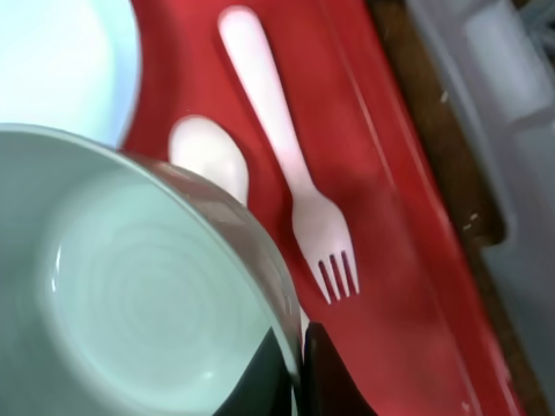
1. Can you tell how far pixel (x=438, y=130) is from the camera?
200 mm.
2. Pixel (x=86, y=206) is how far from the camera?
123 mm.
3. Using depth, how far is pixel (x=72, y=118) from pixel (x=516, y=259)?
227 mm.
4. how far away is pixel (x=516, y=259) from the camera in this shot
172 mm.
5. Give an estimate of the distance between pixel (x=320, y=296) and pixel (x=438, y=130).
111 mm.
